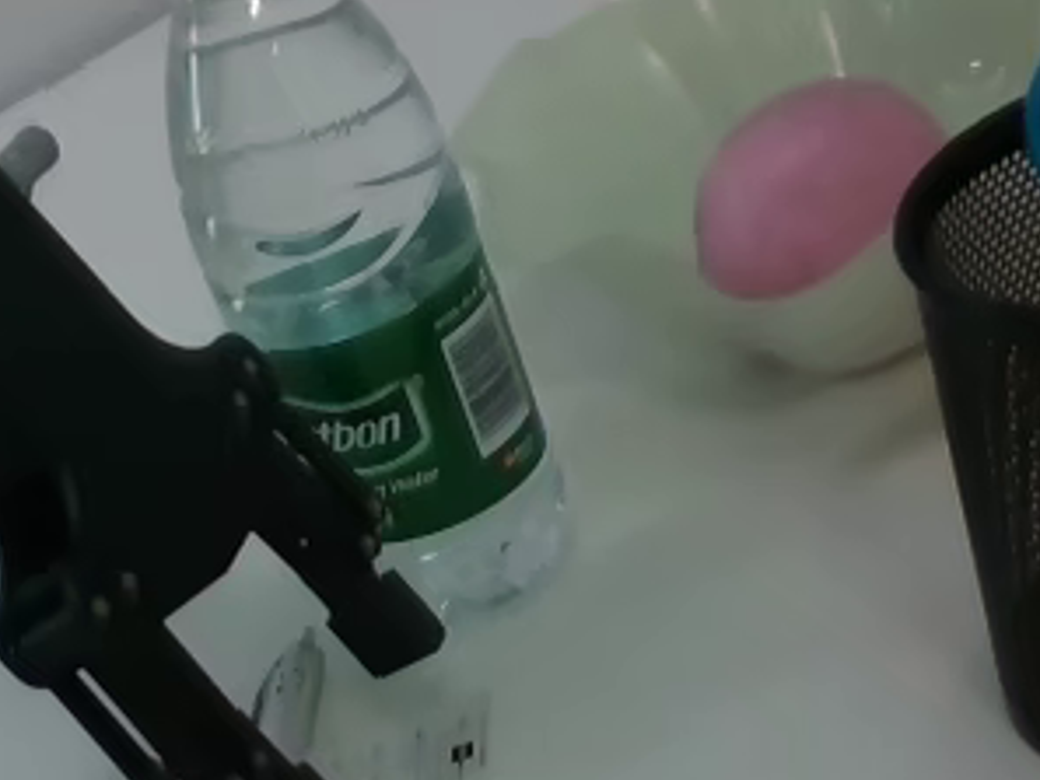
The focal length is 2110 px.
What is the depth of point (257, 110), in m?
0.43
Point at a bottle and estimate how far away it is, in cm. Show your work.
Location: (348, 316)
Opposite edges: (203, 276), (460, 174)
Size in pixels = √((460 − 203)² + (276 − 174)²) = 277 px
Real size ≈ 5.8 cm
Depth = focal length × real size / size in pixels = 2110 × 5.8 / 277 = 44.2 cm
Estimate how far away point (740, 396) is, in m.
0.53
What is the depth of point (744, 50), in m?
0.61
